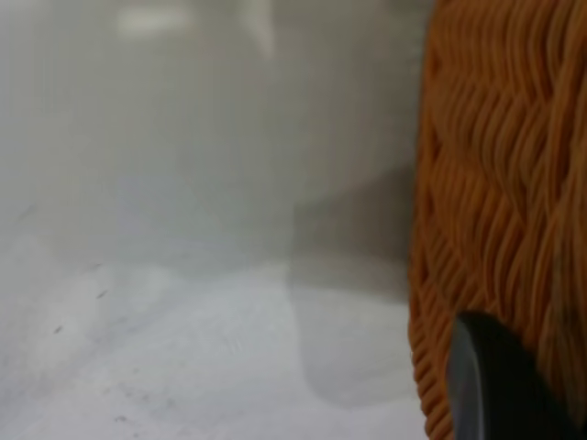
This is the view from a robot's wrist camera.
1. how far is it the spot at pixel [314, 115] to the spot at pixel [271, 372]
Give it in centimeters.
Around 10.1 cm.
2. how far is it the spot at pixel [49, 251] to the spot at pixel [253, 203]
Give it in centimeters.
Around 6.4 cm.
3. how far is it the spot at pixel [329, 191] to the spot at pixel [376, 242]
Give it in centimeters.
Around 3.0 cm.
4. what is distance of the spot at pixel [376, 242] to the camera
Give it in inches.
Around 8.3 in.
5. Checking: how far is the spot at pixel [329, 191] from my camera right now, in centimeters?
Around 19.5 cm.
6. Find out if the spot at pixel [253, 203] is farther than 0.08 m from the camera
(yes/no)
Yes.
